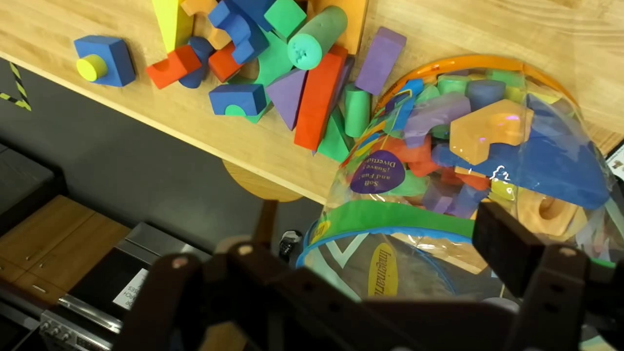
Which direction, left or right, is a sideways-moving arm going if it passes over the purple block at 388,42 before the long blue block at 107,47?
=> left
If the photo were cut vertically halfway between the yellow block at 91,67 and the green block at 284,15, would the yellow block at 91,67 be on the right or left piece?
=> left
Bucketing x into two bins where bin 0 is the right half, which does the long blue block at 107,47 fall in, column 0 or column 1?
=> column 1
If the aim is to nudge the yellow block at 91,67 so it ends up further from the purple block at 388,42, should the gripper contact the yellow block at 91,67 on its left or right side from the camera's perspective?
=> right
